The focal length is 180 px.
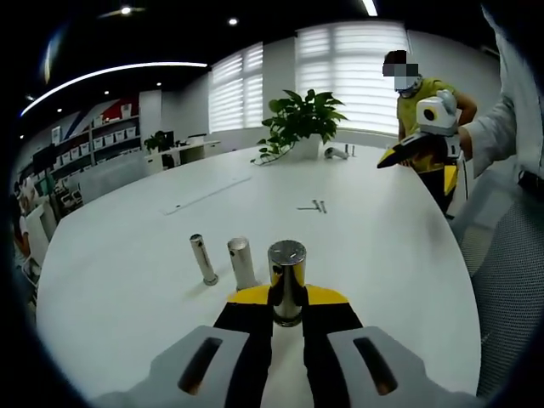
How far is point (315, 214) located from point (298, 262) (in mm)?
255

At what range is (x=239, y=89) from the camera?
9.497 feet

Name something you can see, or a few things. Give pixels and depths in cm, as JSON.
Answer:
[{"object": "stubby pin", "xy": [287, 276], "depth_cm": 8.5}]

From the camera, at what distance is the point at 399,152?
28.3cm

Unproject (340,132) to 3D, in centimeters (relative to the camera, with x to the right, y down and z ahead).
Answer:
(75.3, -102.1, 221.8)

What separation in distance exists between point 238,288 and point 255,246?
84 mm

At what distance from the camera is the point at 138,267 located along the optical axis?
0.186 metres

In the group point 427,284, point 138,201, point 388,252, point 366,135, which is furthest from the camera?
point 366,135

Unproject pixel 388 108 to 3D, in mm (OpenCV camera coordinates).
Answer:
(1316, -1254, 1751)

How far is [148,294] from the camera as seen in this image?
14.9 centimetres

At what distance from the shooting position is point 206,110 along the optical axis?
3.515 metres

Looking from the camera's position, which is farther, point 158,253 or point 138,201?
point 138,201

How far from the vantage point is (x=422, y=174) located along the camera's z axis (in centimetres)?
80.5

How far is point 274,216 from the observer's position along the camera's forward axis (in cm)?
32.9

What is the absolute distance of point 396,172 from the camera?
659 mm

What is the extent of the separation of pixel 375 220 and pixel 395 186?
275 millimetres

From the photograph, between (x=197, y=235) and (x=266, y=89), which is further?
(x=266, y=89)

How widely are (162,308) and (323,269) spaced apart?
0.194 m
